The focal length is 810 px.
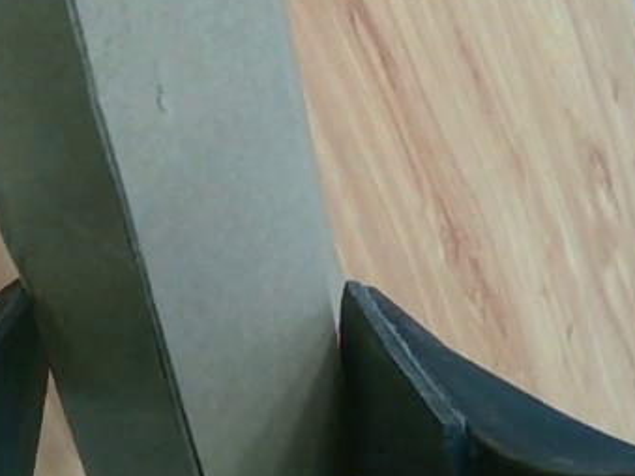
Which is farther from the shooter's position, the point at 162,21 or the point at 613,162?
the point at 613,162

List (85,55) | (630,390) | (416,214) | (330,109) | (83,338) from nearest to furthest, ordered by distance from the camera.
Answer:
(85,55) < (83,338) < (330,109) < (416,214) < (630,390)

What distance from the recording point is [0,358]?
0.11 meters

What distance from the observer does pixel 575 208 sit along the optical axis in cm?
56.1

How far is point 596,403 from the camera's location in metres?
0.56

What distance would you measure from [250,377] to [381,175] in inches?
11.44

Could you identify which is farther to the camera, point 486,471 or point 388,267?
point 388,267

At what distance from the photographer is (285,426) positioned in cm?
12.8

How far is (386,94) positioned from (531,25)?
171 mm

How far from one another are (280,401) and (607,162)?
526mm

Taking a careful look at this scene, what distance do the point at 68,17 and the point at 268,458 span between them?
0.07 metres

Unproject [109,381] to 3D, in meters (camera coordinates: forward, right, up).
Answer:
(0.122, -0.032, -0.022)

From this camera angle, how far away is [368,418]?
121 mm

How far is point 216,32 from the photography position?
0.11 metres

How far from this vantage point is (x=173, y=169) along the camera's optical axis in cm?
10.9

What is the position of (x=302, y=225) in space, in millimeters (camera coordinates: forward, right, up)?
(131, -3, 2)

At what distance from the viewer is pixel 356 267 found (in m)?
0.39

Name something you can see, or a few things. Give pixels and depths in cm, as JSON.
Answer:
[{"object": "paper box", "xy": [173, 139], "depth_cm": 10.9}]
